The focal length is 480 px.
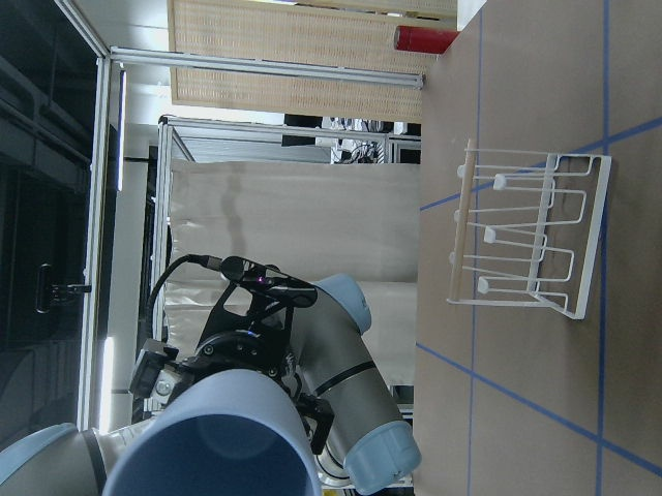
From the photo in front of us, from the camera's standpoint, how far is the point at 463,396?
1.089 m

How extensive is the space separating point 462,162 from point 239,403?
40.45 inches

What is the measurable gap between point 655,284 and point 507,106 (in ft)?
1.608

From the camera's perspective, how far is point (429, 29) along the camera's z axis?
1284mm

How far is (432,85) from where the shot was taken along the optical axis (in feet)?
4.520

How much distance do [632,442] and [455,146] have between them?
78.4 centimetres

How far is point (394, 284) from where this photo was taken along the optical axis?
6.177 ft

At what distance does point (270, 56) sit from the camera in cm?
175.8

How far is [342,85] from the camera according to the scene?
5.957ft

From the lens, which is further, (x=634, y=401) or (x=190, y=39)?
(x=190, y=39)

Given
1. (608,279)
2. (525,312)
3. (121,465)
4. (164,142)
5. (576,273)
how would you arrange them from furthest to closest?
(164,142), (525,312), (576,273), (608,279), (121,465)

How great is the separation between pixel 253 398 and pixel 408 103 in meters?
1.793

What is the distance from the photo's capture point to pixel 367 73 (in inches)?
54.76

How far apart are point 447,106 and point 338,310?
2.934 ft

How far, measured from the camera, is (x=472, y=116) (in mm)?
1096

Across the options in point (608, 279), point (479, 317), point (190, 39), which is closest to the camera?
point (608, 279)

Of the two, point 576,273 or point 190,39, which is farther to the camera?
point 190,39

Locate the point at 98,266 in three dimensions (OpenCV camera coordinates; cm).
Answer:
(-63.2, 5.4, 129.6)

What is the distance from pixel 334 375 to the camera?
19.32 inches

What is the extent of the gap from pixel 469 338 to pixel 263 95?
1.227 m

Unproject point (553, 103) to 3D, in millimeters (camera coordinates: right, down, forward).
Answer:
(360, -231, 771)

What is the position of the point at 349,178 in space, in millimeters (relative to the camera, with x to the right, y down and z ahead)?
(73, -279, 1953)

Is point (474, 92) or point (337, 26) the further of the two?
point (337, 26)
